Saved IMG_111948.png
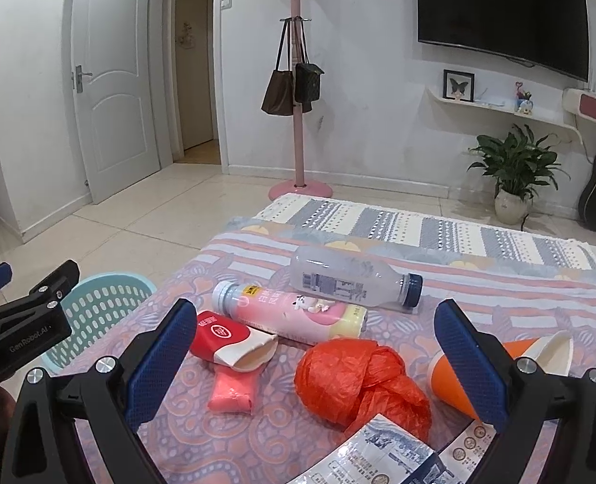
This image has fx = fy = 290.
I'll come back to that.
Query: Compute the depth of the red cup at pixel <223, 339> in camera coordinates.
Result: 24.9 centimetres.
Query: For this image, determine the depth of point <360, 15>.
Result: 126.0 centimetres.
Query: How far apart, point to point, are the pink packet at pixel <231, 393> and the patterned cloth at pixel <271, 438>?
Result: 5.3 centimetres.
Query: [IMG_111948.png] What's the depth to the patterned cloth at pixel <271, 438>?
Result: 21.0 centimetres.
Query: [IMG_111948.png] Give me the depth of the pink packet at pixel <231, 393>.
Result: 22.3 centimetres.
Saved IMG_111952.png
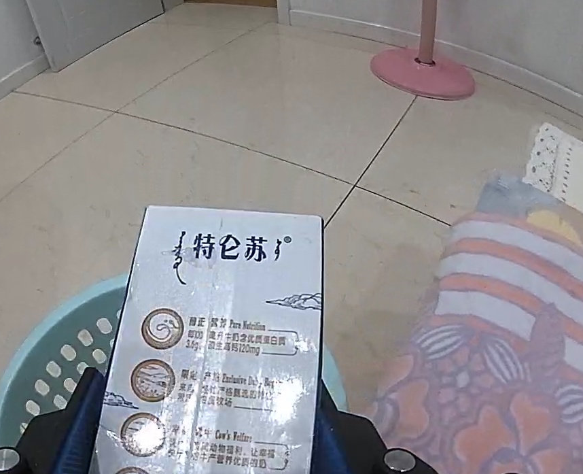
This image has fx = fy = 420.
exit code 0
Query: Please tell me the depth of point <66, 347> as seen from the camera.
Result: 31.5 centimetres.
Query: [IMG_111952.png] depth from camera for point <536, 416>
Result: 18.7 centimetres.
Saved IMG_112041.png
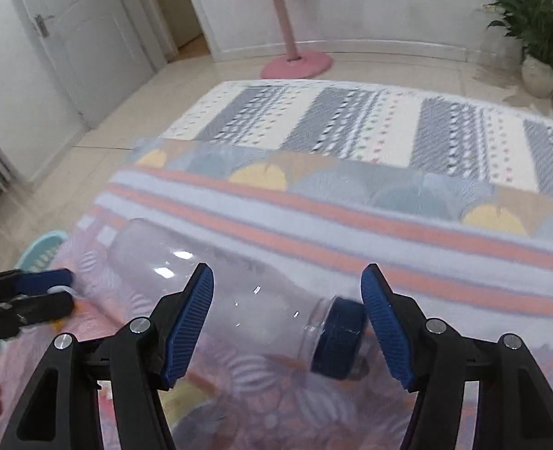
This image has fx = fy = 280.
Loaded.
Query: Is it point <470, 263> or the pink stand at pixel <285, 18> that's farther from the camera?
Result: The pink stand at pixel <285, 18>.
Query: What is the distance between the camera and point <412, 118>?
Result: 24.5 centimetres.
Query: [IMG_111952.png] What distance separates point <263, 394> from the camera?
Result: 9.7 centimetres.
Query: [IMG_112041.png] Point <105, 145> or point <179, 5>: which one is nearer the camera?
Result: Point <105, 145>.
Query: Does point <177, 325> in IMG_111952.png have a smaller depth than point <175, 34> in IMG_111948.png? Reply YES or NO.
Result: YES.
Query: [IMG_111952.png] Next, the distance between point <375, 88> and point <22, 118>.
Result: 123.2 centimetres.
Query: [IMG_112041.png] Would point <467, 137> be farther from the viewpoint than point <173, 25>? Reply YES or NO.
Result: NO.
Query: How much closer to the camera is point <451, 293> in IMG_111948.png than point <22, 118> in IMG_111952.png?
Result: 90.7 centimetres.
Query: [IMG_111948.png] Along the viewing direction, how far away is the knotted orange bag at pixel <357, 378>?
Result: 20.5 centimetres.
